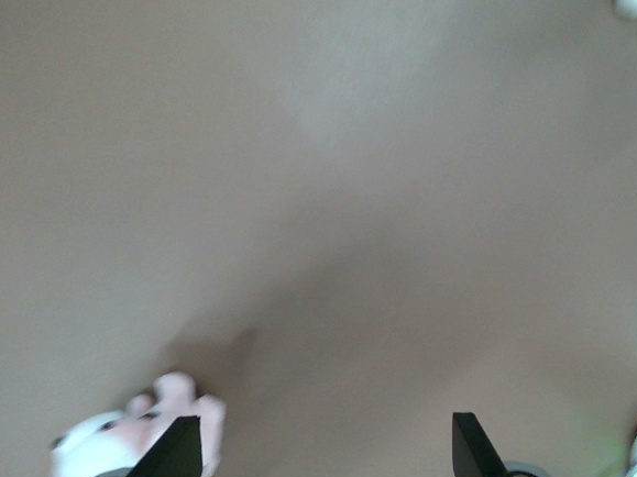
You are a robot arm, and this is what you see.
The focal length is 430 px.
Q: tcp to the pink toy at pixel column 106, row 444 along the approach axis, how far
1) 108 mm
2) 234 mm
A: 2)
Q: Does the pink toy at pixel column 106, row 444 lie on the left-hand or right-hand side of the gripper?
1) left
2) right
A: 1)
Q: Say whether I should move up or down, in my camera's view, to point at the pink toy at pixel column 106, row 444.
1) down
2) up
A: 1)
